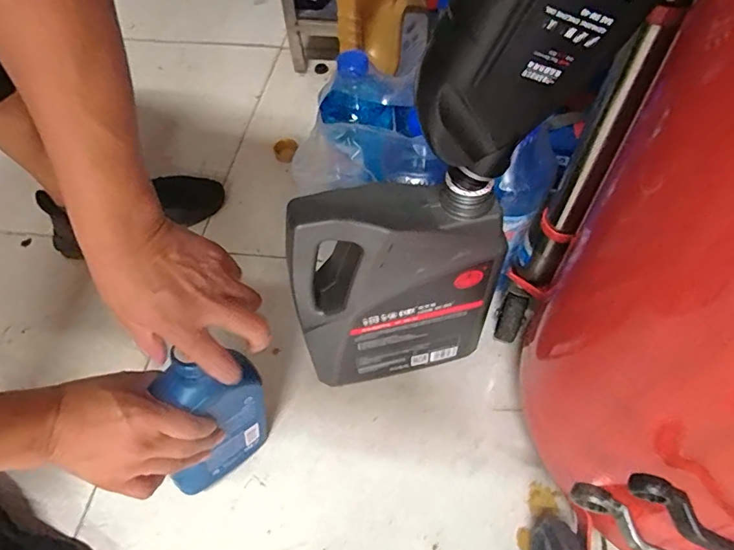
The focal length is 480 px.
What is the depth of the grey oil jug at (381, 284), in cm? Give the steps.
Opposite edges: (285, 252), (506, 252)
Physical size ≈ 24.7 cm
Apparent size = 506 - 285 = 221 px
Depth = focal length * physical size / apparent size = 480 * 24.7 / 221 = 53.6 cm
